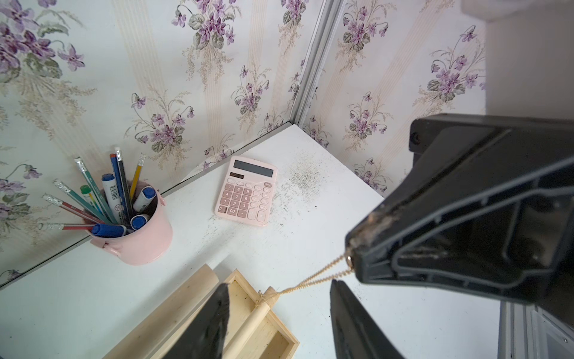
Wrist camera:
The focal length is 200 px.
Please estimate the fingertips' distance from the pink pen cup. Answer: roughly 311 mm
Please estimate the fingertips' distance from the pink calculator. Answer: roughly 381 mm
